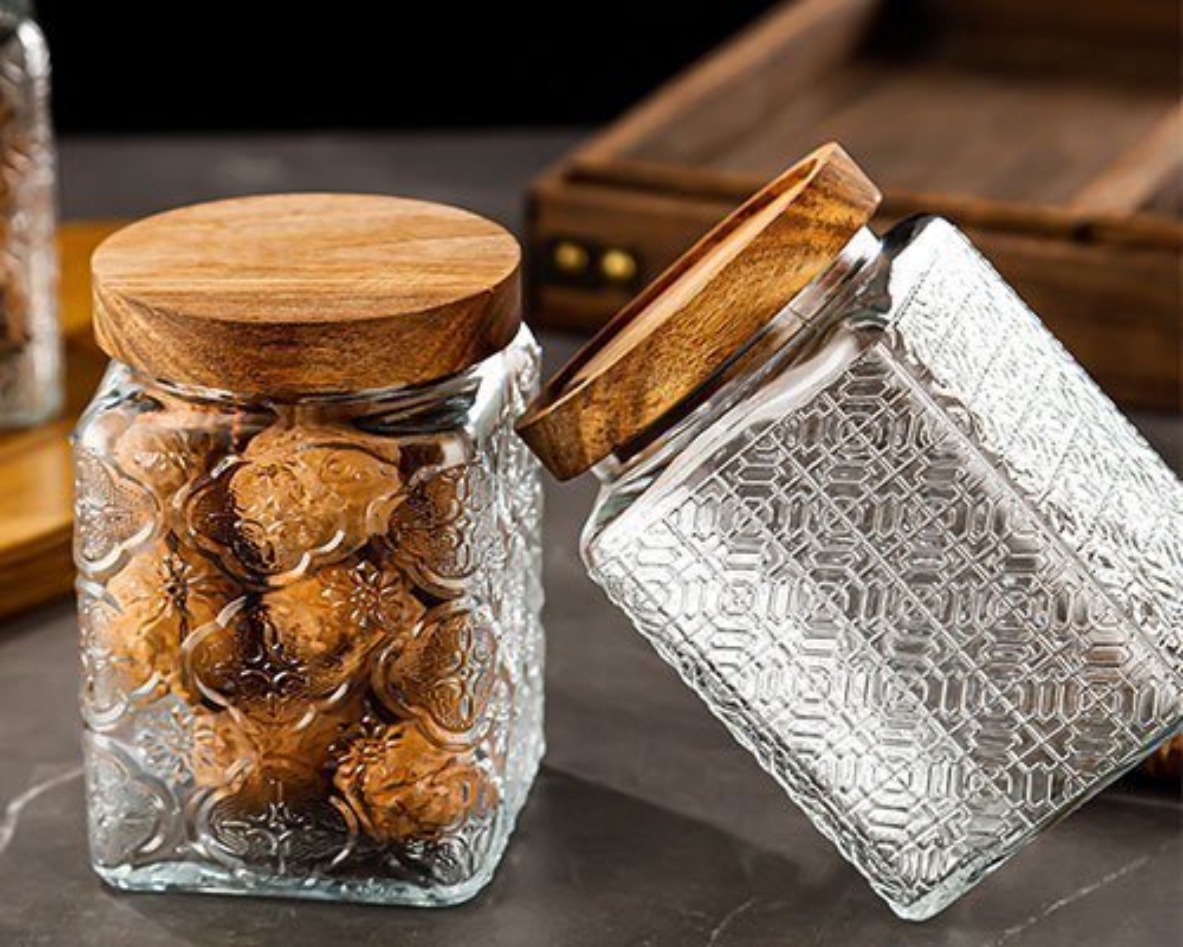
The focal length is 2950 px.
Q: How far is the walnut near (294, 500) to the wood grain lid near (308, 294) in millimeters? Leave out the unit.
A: 44
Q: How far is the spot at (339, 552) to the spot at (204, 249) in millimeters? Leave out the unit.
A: 71
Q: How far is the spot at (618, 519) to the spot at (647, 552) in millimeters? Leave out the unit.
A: 9
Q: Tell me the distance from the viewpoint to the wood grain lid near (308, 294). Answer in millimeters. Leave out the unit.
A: 609
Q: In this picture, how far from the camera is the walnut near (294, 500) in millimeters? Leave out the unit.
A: 619
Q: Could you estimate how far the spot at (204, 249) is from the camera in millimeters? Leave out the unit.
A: 630
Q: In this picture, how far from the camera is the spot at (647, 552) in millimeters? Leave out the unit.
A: 619
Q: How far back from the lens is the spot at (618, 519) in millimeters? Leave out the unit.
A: 619
